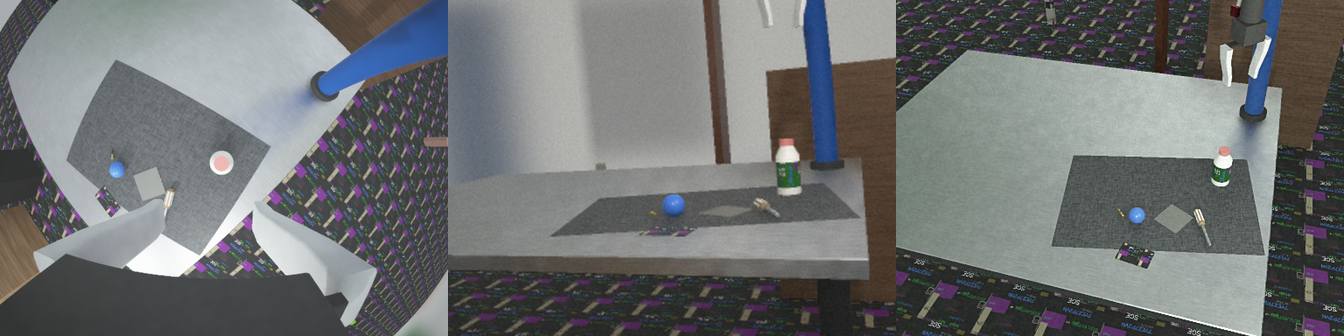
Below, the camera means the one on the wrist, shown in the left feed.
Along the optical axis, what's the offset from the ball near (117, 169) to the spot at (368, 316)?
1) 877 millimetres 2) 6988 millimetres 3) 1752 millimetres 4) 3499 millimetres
1

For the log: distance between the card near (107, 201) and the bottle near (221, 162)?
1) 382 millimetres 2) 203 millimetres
1

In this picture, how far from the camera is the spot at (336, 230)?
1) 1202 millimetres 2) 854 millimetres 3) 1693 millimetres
1

